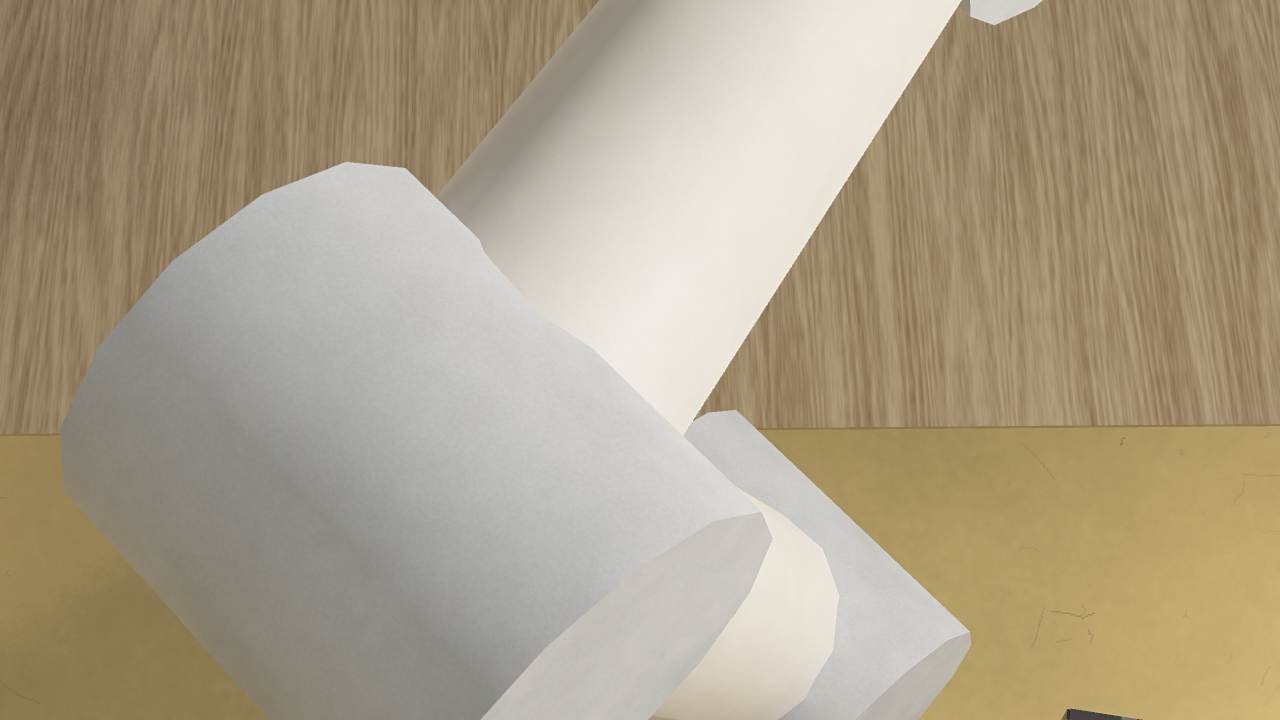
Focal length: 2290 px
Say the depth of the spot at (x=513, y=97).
180.8 cm
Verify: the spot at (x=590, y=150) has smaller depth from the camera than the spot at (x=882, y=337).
Yep
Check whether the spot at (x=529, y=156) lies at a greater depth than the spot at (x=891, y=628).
Nope
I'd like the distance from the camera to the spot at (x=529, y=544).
42.0 cm
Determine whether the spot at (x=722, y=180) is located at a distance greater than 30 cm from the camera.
Yep
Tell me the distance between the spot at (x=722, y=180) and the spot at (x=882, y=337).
121.6 cm
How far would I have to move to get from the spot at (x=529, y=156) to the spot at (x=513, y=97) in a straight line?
131.8 cm
